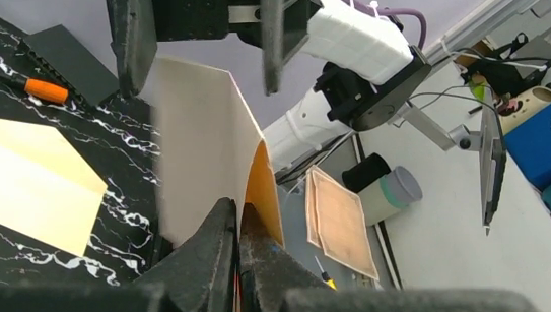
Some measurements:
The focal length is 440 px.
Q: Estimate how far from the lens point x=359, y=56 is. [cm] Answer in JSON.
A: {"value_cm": 47.2}
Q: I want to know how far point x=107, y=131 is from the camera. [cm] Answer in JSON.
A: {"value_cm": 73.7}
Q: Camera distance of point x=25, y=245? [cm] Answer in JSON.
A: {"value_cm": 52.8}
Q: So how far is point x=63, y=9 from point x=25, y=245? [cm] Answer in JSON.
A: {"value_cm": 43.8}
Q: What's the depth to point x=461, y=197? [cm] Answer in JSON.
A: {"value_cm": 270.4}
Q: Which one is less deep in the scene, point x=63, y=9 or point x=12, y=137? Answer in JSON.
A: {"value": "point x=12, y=137"}
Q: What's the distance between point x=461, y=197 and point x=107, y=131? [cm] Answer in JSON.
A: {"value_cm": 242.9}
